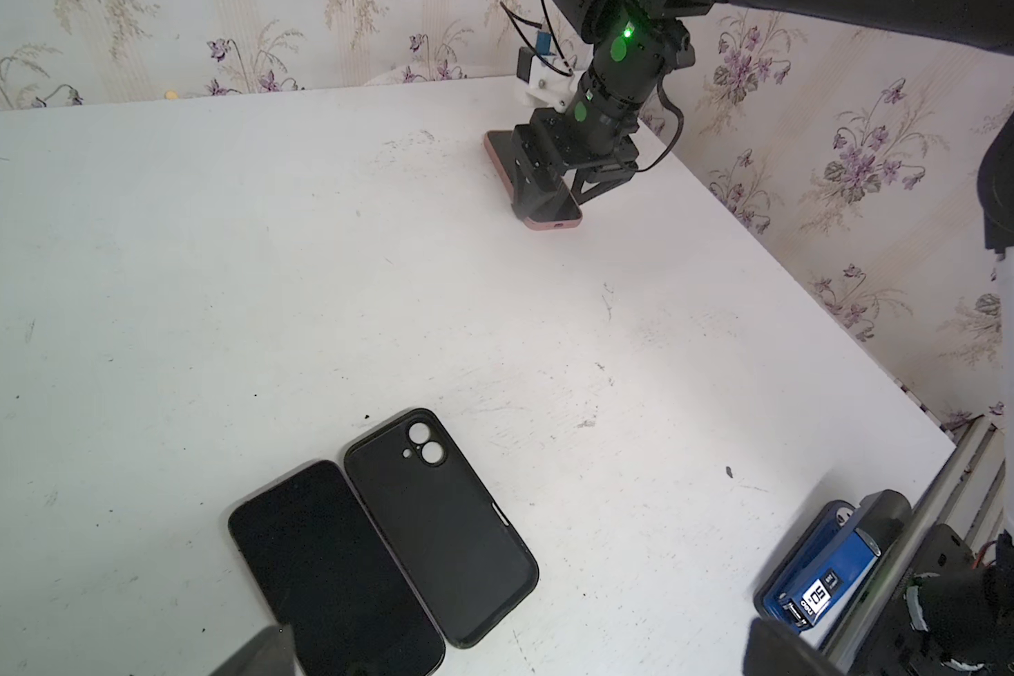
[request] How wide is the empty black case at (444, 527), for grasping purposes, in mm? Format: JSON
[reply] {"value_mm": 77}
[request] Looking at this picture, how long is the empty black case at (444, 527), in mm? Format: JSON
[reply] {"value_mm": 153}
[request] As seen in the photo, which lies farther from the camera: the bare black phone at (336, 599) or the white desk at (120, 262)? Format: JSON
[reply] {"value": "white desk"}
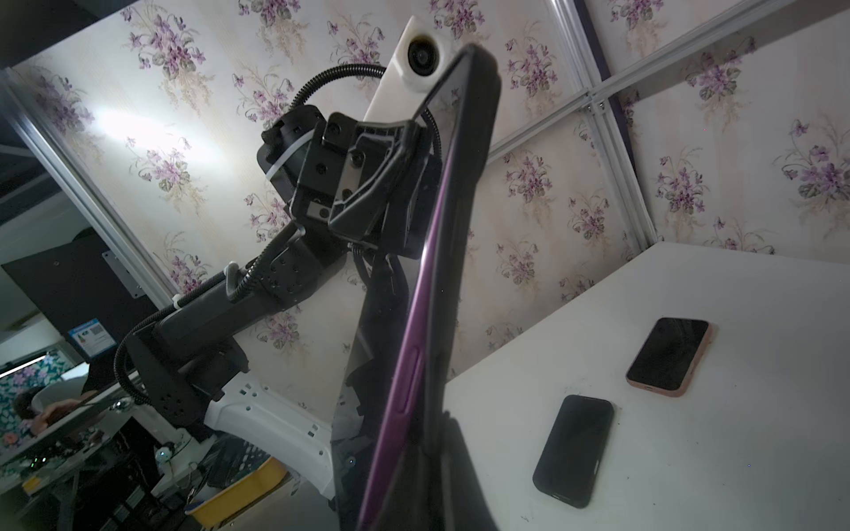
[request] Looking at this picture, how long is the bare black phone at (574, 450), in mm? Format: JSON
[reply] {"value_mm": 147}
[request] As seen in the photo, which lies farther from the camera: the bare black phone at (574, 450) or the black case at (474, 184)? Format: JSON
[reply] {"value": "bare black phone"}
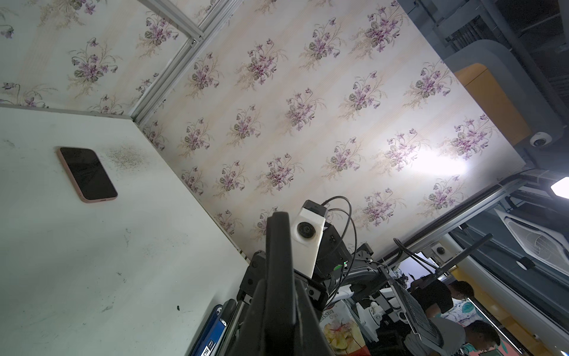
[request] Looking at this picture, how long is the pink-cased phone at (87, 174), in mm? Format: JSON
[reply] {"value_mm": 156}
